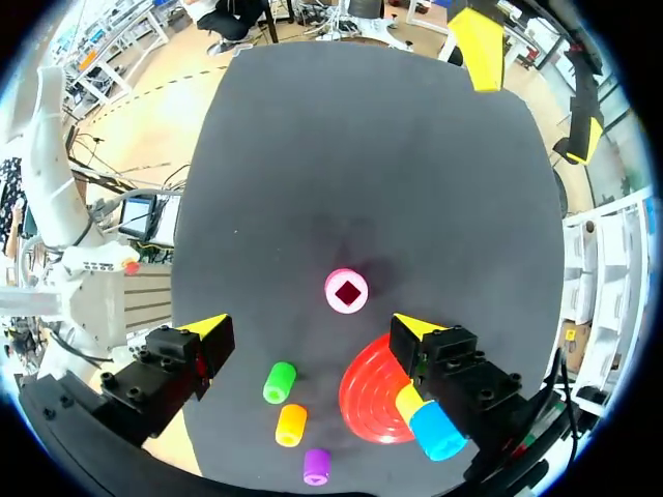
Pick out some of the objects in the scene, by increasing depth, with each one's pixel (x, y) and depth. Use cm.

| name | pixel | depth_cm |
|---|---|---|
| pink cup | [346, 290] | 17.9 |
| red plate | [369, 388] | 19.0 |
| green cup | [282, 376] | 19.0 |

